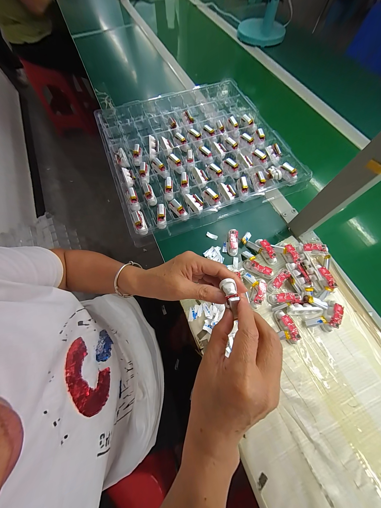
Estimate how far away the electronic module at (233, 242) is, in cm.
36.7
